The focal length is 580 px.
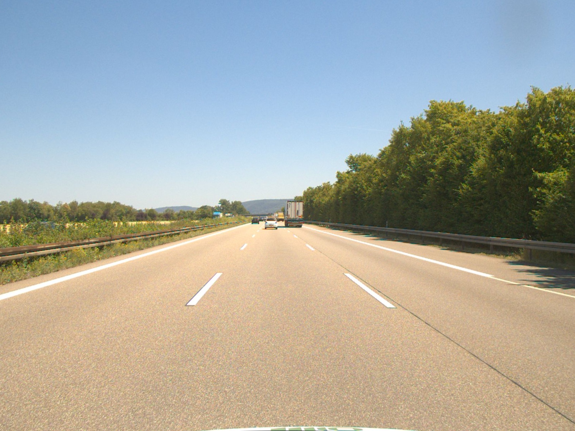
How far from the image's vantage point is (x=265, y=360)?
6.27 meters

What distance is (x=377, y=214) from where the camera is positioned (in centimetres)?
6100

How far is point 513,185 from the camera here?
27.2m

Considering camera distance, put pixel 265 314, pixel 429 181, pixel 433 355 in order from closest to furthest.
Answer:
pixel 433 355
pixel 265 314
pixel 429 181

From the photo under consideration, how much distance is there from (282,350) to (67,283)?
822 centimetres

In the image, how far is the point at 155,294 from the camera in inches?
449

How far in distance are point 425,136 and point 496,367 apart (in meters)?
41.2

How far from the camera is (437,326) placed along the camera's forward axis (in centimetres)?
824

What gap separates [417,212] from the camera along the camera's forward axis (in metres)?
43.8

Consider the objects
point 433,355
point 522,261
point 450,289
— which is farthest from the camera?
point 522,261

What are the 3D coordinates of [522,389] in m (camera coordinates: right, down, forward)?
(2.11, 1.49, 5.21)

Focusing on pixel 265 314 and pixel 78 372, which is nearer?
pixel 78 372

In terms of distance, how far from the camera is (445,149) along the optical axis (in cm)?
4063

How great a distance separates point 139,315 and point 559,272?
13.1 metres

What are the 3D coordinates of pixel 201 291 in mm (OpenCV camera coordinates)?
(-1751, 1480, 11782)

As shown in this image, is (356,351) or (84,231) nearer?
(356,351)

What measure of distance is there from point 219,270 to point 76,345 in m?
9.95

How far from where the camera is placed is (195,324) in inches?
321

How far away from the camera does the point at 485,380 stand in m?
5.48

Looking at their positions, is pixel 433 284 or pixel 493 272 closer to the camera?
pixel 433 284

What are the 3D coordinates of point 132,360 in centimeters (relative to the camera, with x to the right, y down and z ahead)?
(-164, 146, 612)

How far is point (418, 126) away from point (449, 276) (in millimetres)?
35412

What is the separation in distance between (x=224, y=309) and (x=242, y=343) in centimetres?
262
